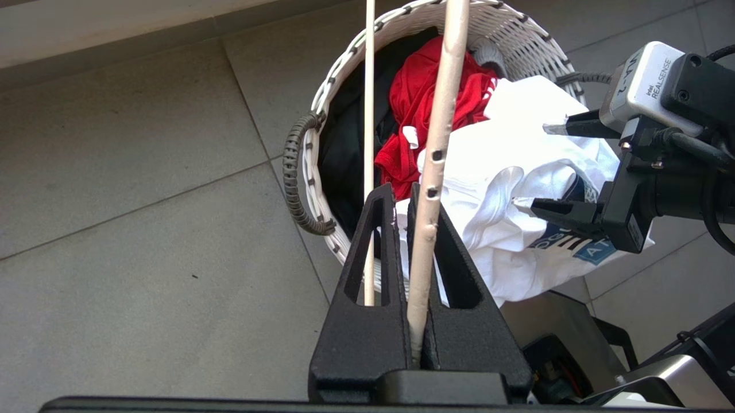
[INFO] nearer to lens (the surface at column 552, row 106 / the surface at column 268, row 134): The surface at column 552, row 106
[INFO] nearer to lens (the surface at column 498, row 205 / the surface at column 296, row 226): The surface at column 498, row 205
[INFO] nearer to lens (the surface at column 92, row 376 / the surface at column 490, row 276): The surface at column 490, row 276
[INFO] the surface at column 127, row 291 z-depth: 64.1 centimetres
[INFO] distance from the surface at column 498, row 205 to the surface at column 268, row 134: 47.4 centimetres
